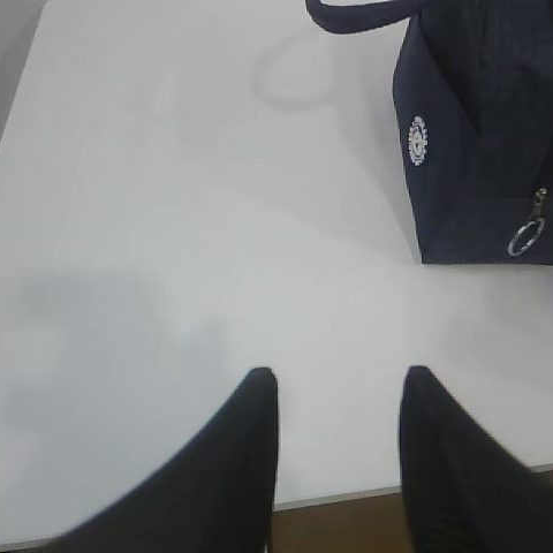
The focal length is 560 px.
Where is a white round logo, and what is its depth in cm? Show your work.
Pixel: (418, 135)
Endpoints: (417, 116), (417, 165)
Apparent size = 165 − 116 = 49 px
Actual size ≈ 3.8 cm
Distance from the camera = focal length × actual size ÷ apparent size = 560 × 3.8 ÷ 49 = 43.4 cm
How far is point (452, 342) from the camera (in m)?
0.42
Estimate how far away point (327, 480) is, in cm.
37.1
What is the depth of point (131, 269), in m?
0.46
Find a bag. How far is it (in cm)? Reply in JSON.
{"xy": [527, 98], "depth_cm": 34.0}
